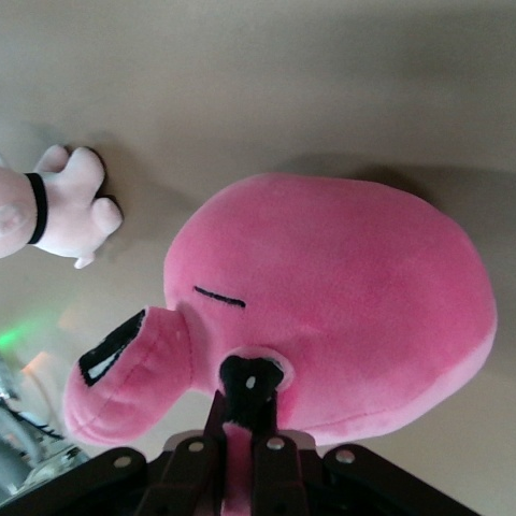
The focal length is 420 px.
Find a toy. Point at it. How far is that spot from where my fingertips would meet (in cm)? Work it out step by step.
Where the fingertips would meet: at (246, 411), depth: about 16.4 cm
Toy: at (343, 282), depth: about 16.0 cm
Ahead = object depth - fingertip depth = 16.0 - 16.4 = -0.4 cm
Right of the fingertips: about 3.8 cm
Down from the fingertips: about -5.1 cm
Straight-line distance = sqrt(ahead^2 + right^2 + down^2) = sqrt((-0.4)^2 + 3.8^2 + (-5.1)^2) = 6.4 cm
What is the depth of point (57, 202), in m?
0.414
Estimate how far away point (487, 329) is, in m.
0.171
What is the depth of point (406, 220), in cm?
18.1
